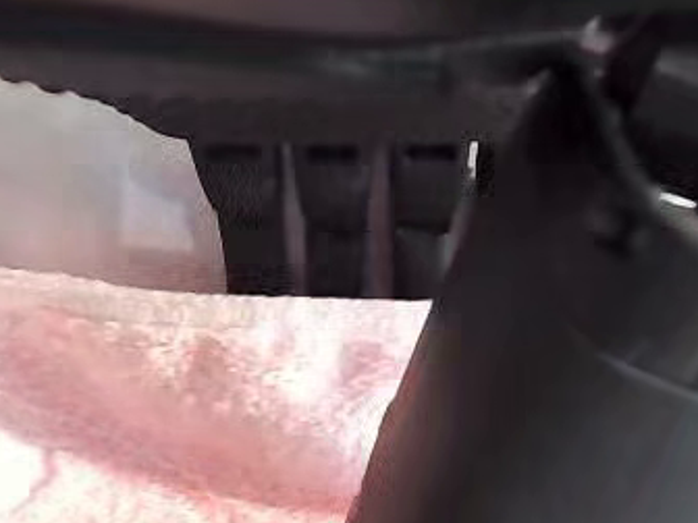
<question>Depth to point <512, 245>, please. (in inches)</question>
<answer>2.4 in</answer>
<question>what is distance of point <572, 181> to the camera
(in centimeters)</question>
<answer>5.4 cm</answer>
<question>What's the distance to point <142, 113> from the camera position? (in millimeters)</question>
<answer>88 mm</answer>
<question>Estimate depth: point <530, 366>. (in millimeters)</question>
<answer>59 mm</answer>
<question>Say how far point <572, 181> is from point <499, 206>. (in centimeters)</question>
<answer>1.0 cm</answer>
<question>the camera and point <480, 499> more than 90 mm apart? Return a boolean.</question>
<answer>False</answer>
